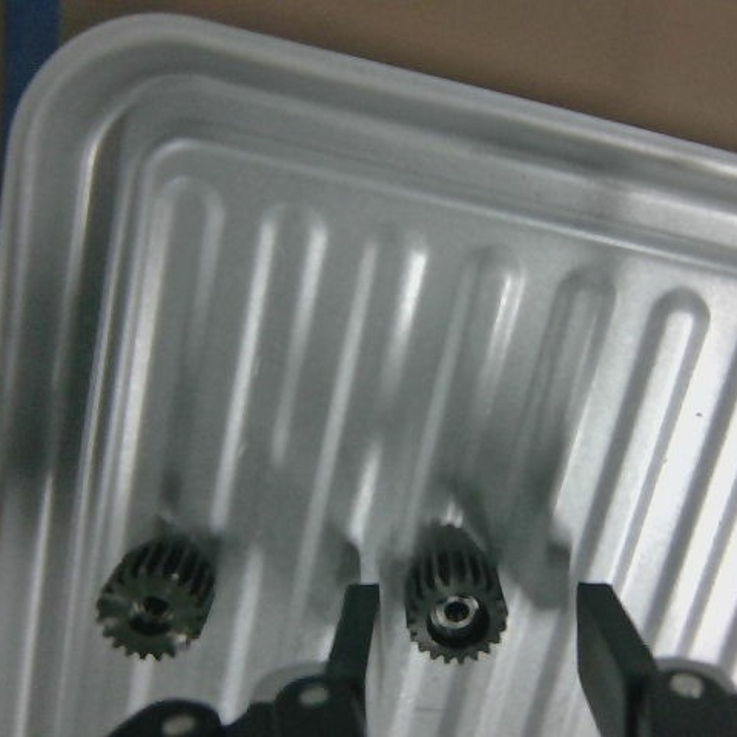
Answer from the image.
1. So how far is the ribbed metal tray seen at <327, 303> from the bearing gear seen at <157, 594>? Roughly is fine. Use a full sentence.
From the ribbed metal tray seen at <327, 303> to the bearing gear seen at <157, 594> it is 7 cm.
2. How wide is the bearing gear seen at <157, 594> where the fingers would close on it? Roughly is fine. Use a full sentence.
Side to side, the width of the bearing gear seen at <157, 594> is about 2 cm.
